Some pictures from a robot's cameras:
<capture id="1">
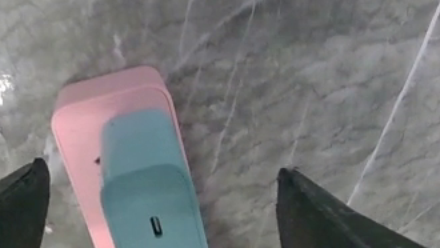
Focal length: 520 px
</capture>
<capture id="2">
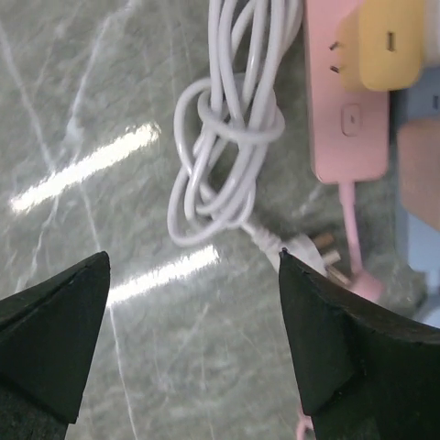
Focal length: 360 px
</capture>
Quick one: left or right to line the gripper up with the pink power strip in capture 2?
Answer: right
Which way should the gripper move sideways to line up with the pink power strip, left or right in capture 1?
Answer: left
